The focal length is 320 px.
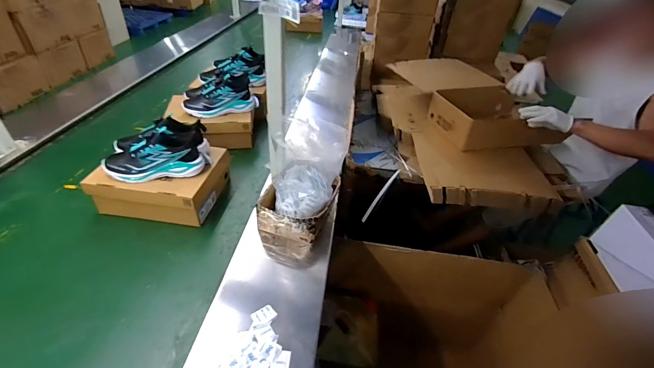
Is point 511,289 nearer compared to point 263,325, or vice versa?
point 263,325

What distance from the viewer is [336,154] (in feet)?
3.78

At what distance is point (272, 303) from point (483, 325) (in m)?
0.91

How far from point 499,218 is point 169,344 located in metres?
1.32

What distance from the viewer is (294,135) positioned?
119.1cm

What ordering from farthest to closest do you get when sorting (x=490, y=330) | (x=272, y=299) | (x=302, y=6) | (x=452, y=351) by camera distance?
(x=302, y=6) → (x=272, y=299) → (x=452, y=351) → (x=490, y=330)

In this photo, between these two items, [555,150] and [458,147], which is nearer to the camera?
[458,147]

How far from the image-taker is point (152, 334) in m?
0.66

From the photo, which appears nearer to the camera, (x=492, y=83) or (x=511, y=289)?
(x=511, y=289)

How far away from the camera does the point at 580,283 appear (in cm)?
81.6

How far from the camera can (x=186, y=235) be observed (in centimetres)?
87.6

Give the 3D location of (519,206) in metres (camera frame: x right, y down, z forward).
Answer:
(0.560, 0.066, 0.925)

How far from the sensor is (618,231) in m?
0.69

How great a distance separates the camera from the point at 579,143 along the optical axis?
1174 millimetres

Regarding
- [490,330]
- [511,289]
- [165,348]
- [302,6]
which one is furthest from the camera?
[302,6]

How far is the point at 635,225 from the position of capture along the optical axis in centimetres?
68.4

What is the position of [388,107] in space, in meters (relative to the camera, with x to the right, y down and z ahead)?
(0.258, -0.322, 1.337)

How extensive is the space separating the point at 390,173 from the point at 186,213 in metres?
0.65

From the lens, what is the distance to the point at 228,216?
3.070 feet

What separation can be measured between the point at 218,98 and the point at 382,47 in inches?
42.02

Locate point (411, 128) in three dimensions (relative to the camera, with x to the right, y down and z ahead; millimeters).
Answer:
(328, -213, 1230)

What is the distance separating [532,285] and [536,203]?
0.25 m

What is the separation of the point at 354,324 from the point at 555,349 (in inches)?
23.98
